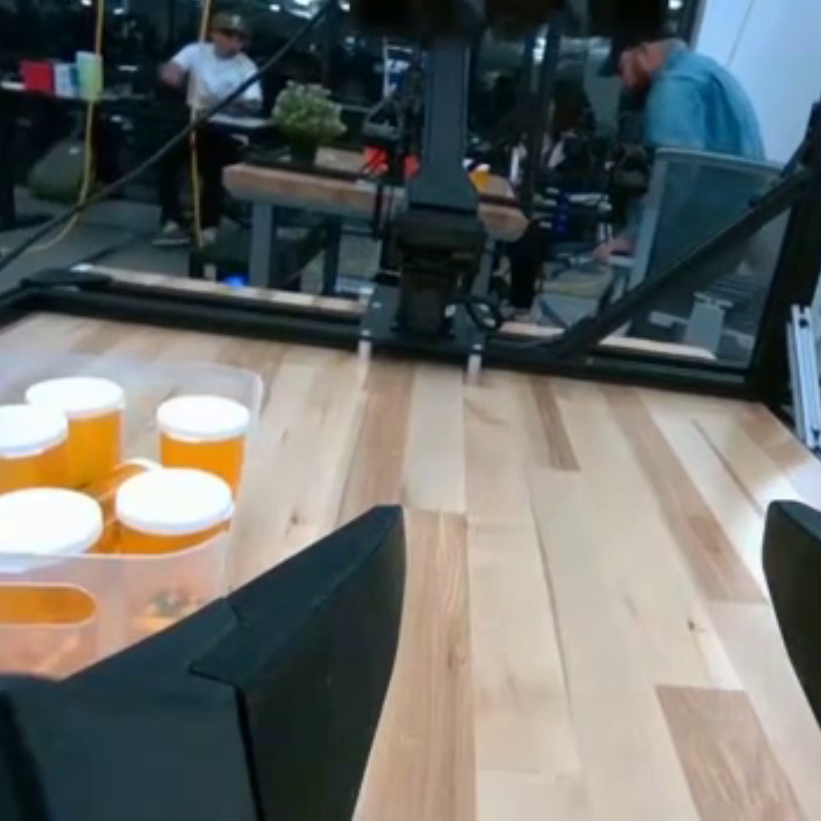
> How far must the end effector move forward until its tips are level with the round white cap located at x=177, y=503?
0.167 m or so.
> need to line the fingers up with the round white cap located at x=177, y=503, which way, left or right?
Pretty sure it's left.
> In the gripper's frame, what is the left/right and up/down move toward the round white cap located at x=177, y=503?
Go 0.146 m left and 0.080 m down.
